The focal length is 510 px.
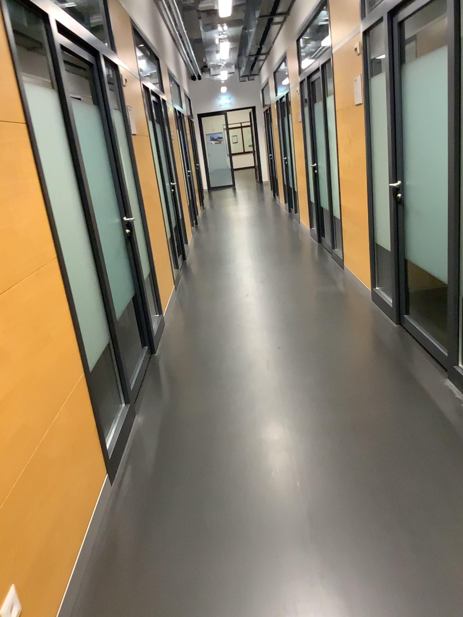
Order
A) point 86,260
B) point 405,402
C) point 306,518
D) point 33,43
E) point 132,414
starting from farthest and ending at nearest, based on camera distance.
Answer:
point 33,43 → point 132,414 → point 405,402 → point 86,260 → point 306,518

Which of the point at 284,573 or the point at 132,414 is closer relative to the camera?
the point at 284,573

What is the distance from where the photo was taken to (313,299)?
178 inches

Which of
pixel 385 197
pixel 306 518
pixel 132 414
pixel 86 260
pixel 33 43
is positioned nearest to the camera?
pixel 306 518

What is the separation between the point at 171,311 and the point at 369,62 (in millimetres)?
2586

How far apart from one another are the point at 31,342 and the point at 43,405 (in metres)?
0.22

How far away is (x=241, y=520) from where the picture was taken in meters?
2.01

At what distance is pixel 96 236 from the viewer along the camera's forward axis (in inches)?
104

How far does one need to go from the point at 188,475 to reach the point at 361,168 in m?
2.95

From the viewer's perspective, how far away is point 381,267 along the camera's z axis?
397 centimetres

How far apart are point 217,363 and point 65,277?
1581mm

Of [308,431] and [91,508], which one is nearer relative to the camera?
[91,508]

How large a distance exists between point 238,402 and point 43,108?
1.79 metres

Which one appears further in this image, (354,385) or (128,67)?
(128,67)

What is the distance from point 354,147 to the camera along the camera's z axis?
4305 millimetres

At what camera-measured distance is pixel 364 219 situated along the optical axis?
4.33 meters

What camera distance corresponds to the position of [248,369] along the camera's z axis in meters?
3.34

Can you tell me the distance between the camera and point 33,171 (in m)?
1.90

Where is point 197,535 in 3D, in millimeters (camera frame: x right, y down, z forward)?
(-125, 894, 1967)

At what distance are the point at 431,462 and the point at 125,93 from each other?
3315 millimetres

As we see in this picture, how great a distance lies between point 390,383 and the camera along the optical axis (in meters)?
2.92

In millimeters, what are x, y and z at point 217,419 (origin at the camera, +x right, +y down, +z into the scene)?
(-72, 637, 2779)

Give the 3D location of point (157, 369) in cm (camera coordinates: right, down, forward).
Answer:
(-50, 46, 351)
